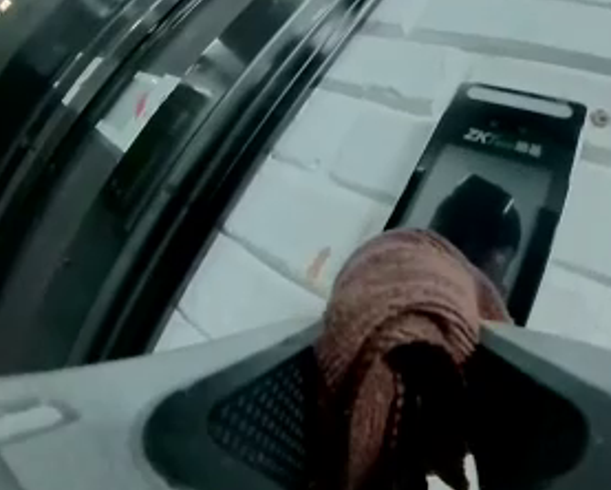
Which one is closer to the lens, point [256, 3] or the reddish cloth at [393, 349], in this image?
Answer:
reddish cloth at [393, 349]
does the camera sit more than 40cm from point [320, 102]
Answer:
No.
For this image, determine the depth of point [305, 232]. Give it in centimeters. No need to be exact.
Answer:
20
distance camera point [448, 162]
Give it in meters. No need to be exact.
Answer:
0.14
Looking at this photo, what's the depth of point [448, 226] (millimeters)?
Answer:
136
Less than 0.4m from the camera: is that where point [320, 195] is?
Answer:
Yes.
